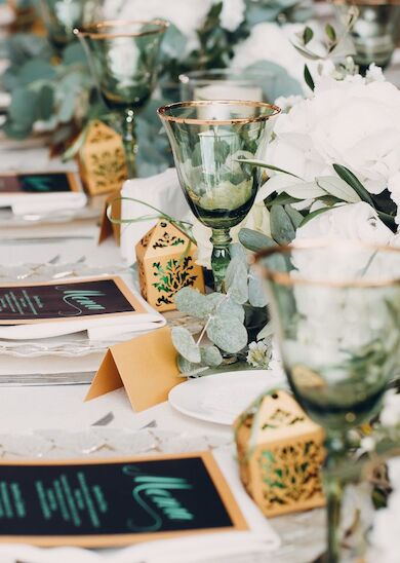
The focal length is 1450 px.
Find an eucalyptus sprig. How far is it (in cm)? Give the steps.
Position in the image: (217, 317)
Edges: (185, 374), (248, 266)
Apparent span = sqrt((248 - 185)**2 + (374 - 266)**2) = 125 px
Actual span ~ 8.6 cm
Depth = focal length * actual span / apparent span = 1450 * 8.6 / 125 = 99.8 cm
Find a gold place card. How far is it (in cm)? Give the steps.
Position in the image: (140, 370)
Edges: (86, 396), (175, 352)
Apparent span = sqrt((175 - 86)**2 + (396 - 352)**2) = 99 px
Actual span ~ 6.6 cm
Depth = focal length * actual span / apparent span = 1450 * 6.6 / 99 = 96.7 cm
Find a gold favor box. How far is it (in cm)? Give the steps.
Position in the image: (280, 455)
Edges: (267, 395), (292, 511)
Apparent span = sqrt((292 - 267)**2 + (511 - 395)**2) = 119 px
Actual span ~ 6.7 cm
Depth = focal length * actual span / apparent span = 1450 * 6.7 / 119 = 81.6 cm
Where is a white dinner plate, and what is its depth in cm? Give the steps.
Position in the image: (224, 393)
Edges: (172, 406), (283, 378)
Apparent span = sqrt((283 - 172)**2 + (406 - 378)**2) = 114 px
Actual span ~ 7.4 cm
Depth = focal length * actual span / apparent span = 1450 * 7.4 / 114 = 94.1 cm
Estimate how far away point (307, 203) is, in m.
1.033
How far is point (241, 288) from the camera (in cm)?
99.1
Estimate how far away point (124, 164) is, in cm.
144.8
